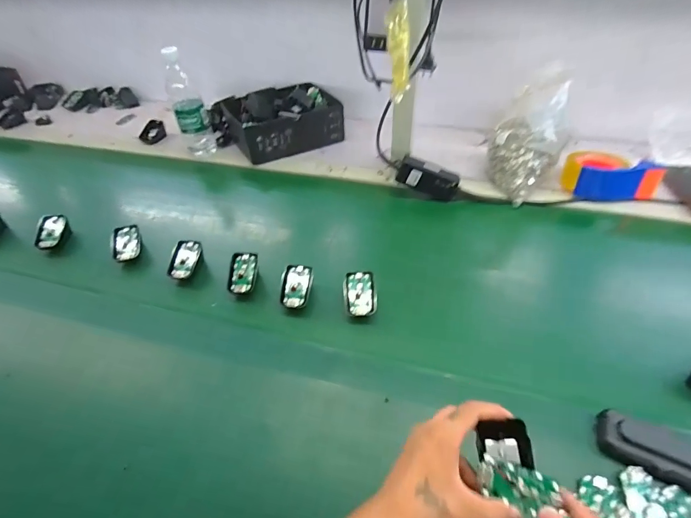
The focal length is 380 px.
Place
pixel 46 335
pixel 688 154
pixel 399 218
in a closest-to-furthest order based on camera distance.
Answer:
pixel 46 335 < pixel 688 154 < pixel 399 218

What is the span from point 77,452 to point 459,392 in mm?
600

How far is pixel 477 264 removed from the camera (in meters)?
1.040

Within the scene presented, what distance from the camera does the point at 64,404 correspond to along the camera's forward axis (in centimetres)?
57.1

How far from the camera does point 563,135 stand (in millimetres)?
715

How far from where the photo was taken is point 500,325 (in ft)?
2.494

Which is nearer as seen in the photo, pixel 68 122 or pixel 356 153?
pixel 356 153

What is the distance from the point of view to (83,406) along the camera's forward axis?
592 millimetres

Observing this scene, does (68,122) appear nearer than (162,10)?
Yes

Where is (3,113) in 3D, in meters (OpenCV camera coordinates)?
(-1.016, -0.430, 1.138)

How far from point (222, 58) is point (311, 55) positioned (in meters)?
0.410

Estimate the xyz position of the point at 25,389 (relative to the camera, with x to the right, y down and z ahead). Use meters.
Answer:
(-0.444, 0.181, 0.532)

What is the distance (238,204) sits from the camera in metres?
1.035

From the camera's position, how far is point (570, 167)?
74.1cm

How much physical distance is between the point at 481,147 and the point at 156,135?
0.787 meters

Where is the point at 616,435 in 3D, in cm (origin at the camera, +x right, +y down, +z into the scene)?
(29.3, 19.0, 41.4)

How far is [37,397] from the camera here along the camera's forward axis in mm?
543

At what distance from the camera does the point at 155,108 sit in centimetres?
126.2

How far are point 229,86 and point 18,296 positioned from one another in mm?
1165

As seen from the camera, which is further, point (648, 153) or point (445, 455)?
point (648, 153)

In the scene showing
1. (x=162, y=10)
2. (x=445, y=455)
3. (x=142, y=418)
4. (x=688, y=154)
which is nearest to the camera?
(x=445, y=455)

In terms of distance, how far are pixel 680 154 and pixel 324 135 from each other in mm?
764

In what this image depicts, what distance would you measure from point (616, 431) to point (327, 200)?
81.6cm
